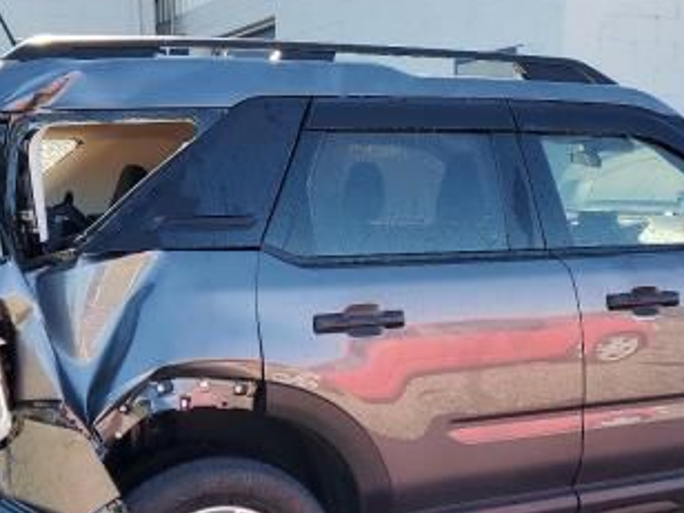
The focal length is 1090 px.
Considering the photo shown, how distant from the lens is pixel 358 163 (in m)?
3.38

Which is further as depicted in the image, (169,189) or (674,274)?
(674,274)

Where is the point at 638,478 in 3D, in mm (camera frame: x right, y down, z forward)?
(1014, 759, 3654)

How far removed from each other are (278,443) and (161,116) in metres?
1.02

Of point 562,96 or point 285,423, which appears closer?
point 285,423

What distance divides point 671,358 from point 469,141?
3.30 ft

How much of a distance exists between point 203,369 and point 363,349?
478mm

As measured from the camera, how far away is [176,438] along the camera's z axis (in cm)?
309

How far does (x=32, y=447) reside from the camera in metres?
2.85

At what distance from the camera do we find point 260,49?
11.5 feet

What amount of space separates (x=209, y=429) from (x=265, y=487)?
0.23 m

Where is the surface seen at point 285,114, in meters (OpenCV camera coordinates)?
(-0.17, -0.42, 3.30)

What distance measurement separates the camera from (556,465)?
137 inches

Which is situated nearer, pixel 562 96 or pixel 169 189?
pixel 169 189

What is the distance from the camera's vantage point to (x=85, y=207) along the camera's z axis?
3.44 meters

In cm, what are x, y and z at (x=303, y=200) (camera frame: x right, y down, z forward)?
(-11, -16, 325)

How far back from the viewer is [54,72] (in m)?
3.07

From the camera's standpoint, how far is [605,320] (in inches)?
139

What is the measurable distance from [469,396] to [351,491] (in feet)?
1.52

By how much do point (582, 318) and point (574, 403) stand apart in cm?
27

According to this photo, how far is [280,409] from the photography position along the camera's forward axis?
3065 millimetres
